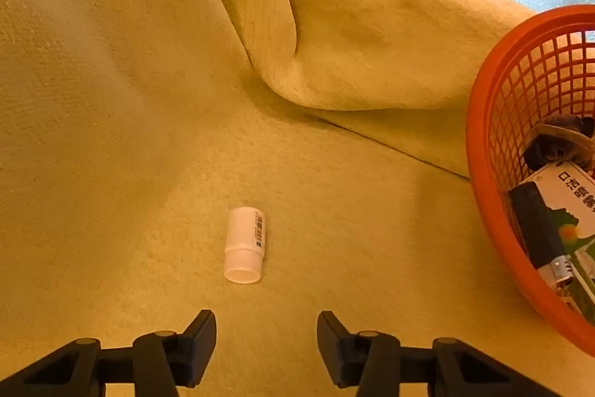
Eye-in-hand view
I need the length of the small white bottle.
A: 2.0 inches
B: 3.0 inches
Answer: A
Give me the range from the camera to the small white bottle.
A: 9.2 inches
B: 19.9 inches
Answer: A
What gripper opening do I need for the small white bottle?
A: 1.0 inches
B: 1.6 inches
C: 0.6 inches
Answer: A
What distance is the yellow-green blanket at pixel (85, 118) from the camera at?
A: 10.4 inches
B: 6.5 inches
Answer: B
